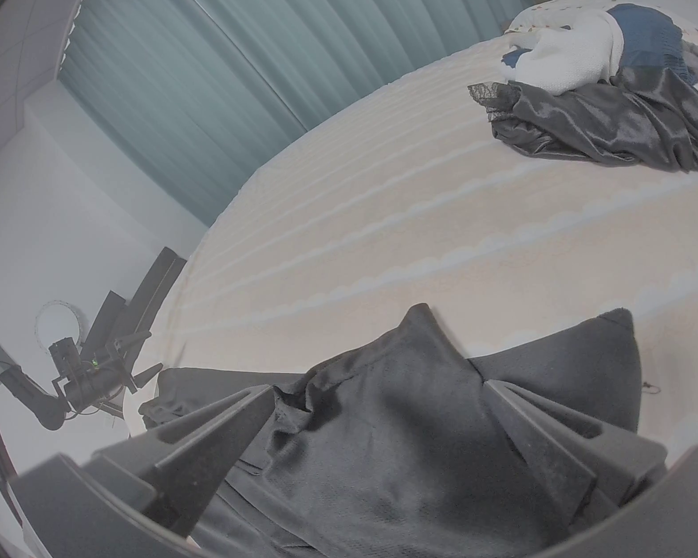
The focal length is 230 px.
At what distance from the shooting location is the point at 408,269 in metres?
0.186

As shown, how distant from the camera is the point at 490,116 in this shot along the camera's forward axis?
194mm

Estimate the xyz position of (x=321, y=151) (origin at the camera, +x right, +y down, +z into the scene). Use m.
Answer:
(-0.087, -0.369, 0.619)

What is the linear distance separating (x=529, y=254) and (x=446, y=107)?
1.174 ft

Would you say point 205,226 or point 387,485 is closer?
point 387,485

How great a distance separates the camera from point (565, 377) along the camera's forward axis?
0.080 m

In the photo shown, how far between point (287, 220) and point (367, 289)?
282 millimetres

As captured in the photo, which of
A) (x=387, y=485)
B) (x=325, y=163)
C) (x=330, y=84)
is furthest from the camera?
(x=330, y=84)

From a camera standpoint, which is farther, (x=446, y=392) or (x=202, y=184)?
(x=202, y=184)

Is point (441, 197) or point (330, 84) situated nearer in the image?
point (441, 197)

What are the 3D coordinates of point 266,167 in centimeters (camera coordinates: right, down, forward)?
(-47.5, -62.3, 119.5)

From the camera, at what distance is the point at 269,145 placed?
1527mm

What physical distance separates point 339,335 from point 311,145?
81.1 cm

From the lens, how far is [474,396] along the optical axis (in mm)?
94

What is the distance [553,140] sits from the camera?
144mm

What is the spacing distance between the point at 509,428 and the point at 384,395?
71mm

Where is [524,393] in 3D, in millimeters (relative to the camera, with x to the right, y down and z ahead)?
(66, 44, 68)

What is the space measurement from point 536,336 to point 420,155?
10.51 inches

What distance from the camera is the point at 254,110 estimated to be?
51.81 inches

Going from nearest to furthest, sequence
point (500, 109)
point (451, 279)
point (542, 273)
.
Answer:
point (542, 273)
point (451, 279)
point (500, 109)

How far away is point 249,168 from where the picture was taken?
67.65 inches

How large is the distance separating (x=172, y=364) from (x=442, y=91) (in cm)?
83.2

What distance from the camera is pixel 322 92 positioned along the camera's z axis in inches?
46.73
